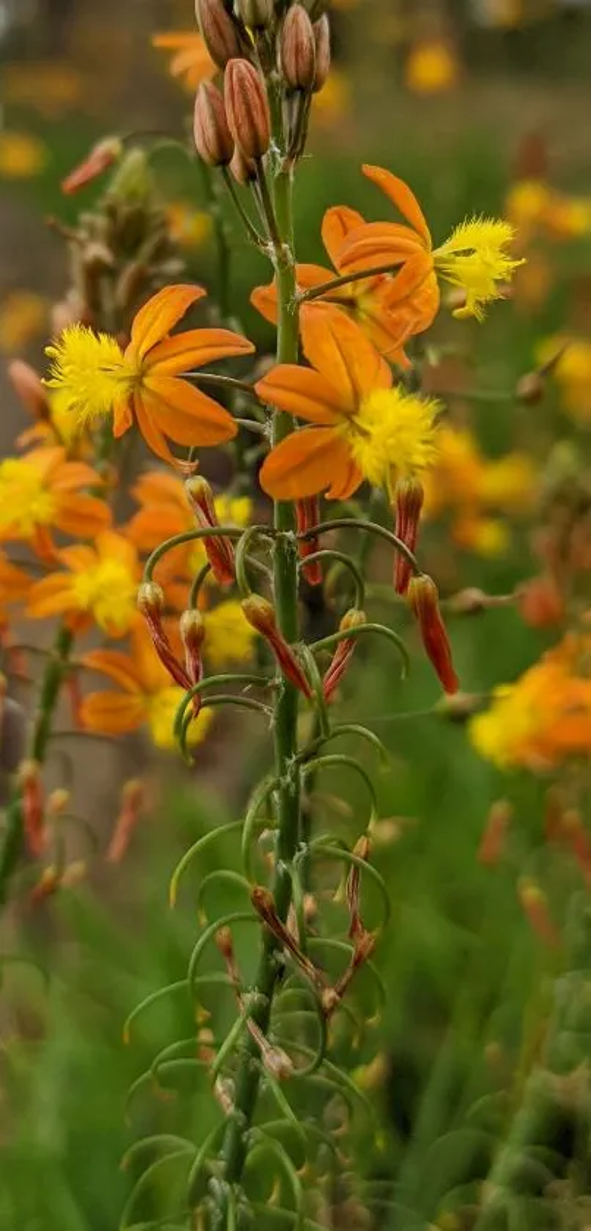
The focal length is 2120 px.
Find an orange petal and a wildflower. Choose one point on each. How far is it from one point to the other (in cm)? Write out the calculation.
Orange petal: at (195, 349), depth ≈ 19.4 cm
Wildflower: at (147, 374), depth ≈ 19.6 cm
Gap in the image plane ≈ 0.5 cm
Depth gap = 19.6 - 19.4 = 0.2 cm
Distance = √(gap in the image plane² + depth gap²) = √(0.5² + 0.2²) = 0.5 cm
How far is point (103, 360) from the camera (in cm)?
19.5
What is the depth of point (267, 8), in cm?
18.6
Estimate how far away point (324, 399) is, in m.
0.189
